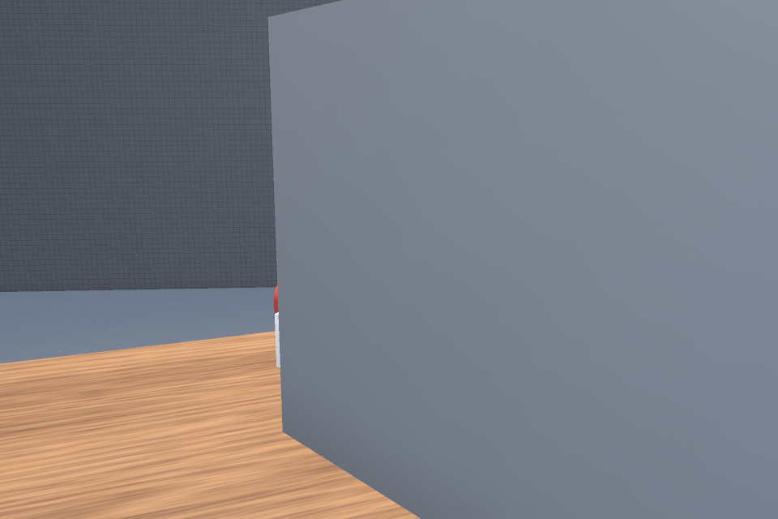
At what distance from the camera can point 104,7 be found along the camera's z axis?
129.24 inches

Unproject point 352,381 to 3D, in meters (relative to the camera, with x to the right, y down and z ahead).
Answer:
(-0.017, 0.058, 0.320)

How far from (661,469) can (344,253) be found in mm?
163

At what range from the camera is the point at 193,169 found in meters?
3.46

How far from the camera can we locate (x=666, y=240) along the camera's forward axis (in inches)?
7.62

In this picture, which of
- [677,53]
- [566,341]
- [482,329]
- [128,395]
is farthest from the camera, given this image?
[128,395]

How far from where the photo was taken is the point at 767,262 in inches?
6.83

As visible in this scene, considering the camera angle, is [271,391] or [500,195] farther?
[271,391]

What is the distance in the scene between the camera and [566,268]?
221 millimetres

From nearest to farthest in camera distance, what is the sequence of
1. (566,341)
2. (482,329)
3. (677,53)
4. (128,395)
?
(677,53)
(566,341)
(482,329)
(128,395)

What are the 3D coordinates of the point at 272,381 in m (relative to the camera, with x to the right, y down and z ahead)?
(-0.078, 0.081, 0.452)

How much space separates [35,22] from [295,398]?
3567mm

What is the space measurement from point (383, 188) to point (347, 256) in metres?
0.04

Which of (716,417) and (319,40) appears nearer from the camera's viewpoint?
(716,417)

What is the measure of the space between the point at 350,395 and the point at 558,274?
13.8 cm

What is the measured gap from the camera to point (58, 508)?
0.30m

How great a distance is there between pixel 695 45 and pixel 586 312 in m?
0.09

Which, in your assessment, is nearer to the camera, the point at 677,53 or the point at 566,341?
the point at 677,53

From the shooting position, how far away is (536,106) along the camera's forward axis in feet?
0.73

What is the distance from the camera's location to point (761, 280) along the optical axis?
175 mm

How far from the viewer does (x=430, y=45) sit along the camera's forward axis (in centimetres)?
25.4

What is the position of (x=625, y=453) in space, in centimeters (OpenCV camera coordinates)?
(7.4, 6.1, 21.3)

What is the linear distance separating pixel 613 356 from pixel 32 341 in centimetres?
292.8
